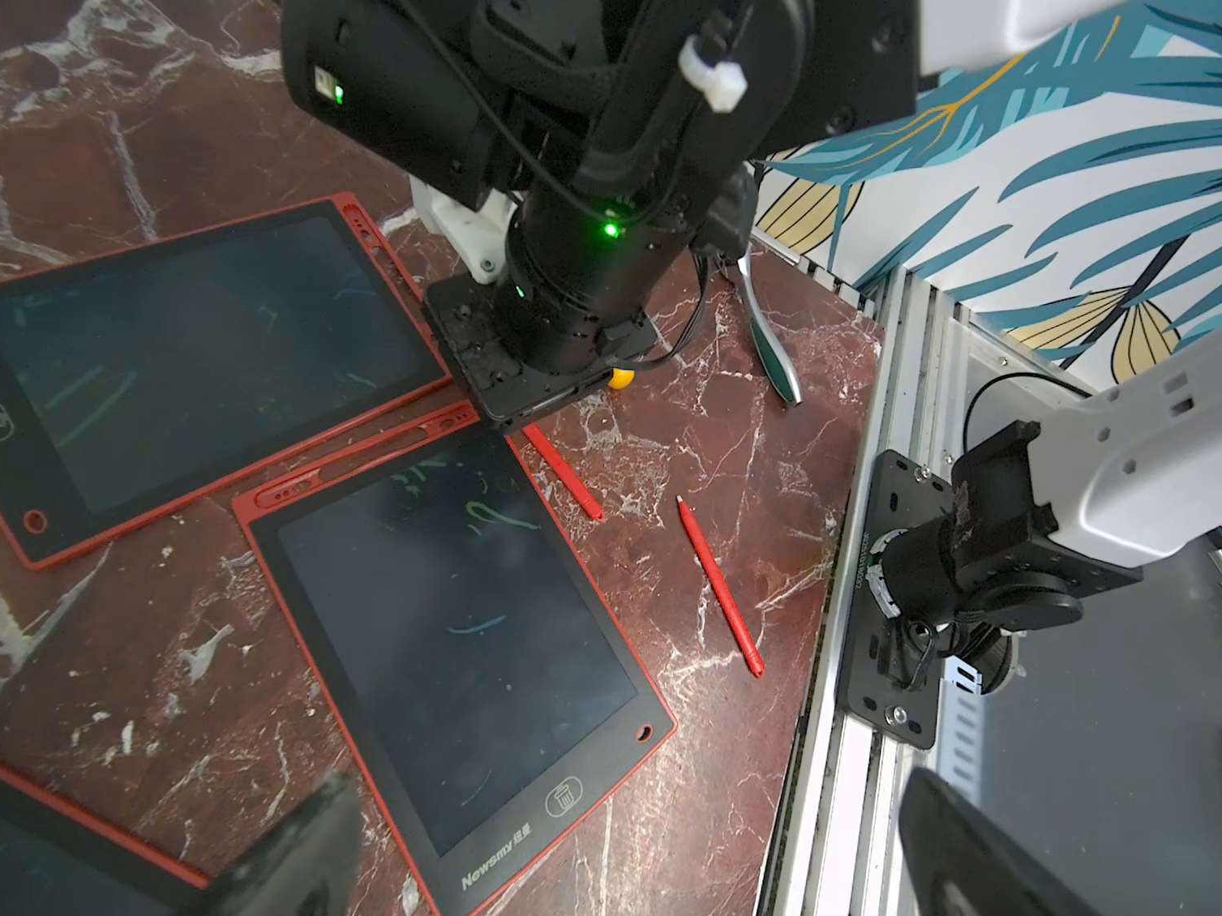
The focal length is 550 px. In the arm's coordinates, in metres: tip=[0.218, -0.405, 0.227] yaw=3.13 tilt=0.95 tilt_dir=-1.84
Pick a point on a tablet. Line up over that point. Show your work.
Tablet: pixel (125, 376)
Spot straight below the gripper: (490, 767)
Offset right in the image ≈ -0.204 m
Offset up in the image ≈ 0.172 m
Image right, in the arm's axes = (cos(yaw), sin(yaw)) = (cos(3.13), sin(3.13)) = (-1.000, 0.012)
Image up, in the arm's axes = (-sin(yaw), cos(yaw)) = (-0.012, -1.000)
Move = offset right × image right + offset up × image up = -0.204 × (-1.000, 0.012) + 0.172 × (-0.012, -1.000) = (0.202, -0.174) m
New position = tip + move = (0.218, -0.405) + (0.202, -0.174) = (0.420, -0.579) m
Length of the move = √(0.202² + (-0.174)²) = 0.267 m
Lined up already (within 0.02 m)? 0.267 ≥ 0.02, so no
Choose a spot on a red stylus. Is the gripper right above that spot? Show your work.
Red stylus: pixel (688, 515)
Spot straight below the gripper: (490, 767)
Offset right in the image ≈ 0.114 m
Offset up in the image ≈ 0.141 m
Image right, in the arm's axes = (cos(yaw), sin(yaw)) = (cos(3.13), sin(3.13)) = (-1.000, 0.012)
Image up, in the arm's axes = (-sin(yaw), cos(yaw)) = (-0.012, -1.000)
Move = offset right × image right + offset up × image up = 0.114 × (-1.000, 0.012) + 0.141 × (-0.012, -1.000) = (-0.116, -0.140) m
New position = tip + move = (0.218, -0.405) + (-0.116, -0.140) = (0.102, -0.545) m
Length of the move = √((-0.116)² + (-0.140)²) = 0.182 m
Lined up (within 0.02 m)? 0.182 ≥ 0.02, so no
